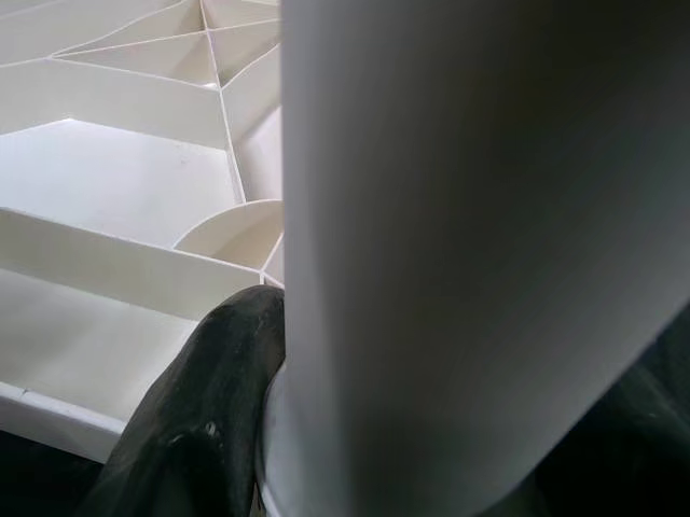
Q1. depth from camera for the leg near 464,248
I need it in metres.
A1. 0.050

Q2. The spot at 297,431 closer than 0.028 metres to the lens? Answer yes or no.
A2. No.

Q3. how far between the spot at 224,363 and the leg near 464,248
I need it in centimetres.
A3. 3.7

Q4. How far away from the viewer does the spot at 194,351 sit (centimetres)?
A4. 6.4

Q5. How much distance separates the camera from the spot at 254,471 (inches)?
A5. 2.5

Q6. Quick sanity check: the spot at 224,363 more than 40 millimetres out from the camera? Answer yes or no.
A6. Yes.

